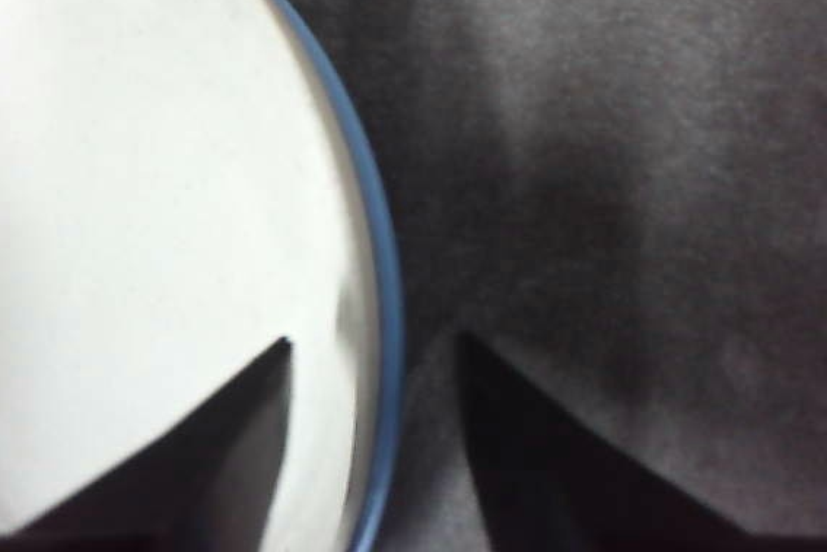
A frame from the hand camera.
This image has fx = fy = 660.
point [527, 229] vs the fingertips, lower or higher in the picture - higher
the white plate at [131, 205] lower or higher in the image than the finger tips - higher
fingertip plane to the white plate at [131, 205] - 0.052 m
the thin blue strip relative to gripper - left 0.002 m; up 0.033 m; forward 0.009 m
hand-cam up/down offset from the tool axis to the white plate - up 0.010 m
